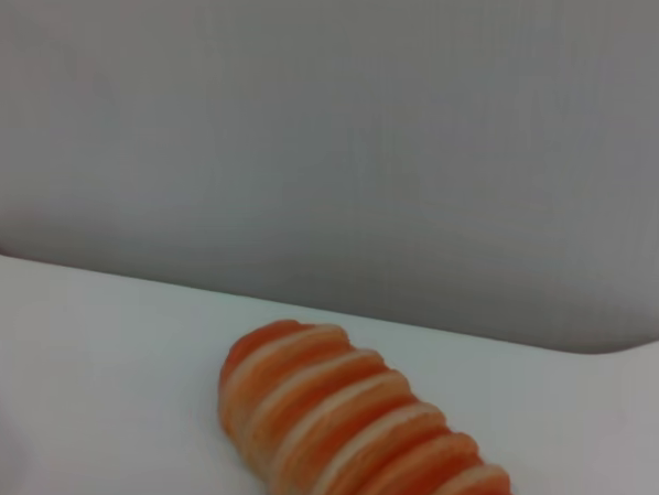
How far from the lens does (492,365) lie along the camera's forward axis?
0.280 metres

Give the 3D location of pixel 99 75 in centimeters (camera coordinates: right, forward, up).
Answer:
(-9.7, 28.7, 7.3)

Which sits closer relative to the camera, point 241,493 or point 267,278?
point 241,493

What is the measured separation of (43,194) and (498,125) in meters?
0.234

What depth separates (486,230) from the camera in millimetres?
280

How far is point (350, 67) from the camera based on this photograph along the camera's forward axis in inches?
9.84

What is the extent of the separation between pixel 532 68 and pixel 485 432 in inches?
5.33

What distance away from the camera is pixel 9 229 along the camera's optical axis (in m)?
0.377

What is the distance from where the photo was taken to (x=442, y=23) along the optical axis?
0.752 ft

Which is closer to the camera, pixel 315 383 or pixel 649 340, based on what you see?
pixel 315 383

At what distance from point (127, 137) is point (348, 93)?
0.111m

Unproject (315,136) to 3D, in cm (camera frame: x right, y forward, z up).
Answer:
(-0.6, 27.5, 4.6)

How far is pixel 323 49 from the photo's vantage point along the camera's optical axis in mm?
249

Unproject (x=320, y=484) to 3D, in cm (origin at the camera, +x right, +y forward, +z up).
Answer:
(-0.3, 20.4, -7.2)

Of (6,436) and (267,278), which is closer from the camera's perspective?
(6,436)

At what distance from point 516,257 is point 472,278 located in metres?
0.024

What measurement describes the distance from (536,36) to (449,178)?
6.5 cm

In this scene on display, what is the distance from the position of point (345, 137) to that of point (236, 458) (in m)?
0.132

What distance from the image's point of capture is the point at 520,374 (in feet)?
0.905

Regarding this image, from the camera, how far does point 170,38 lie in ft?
0.870

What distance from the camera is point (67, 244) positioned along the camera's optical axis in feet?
1.215
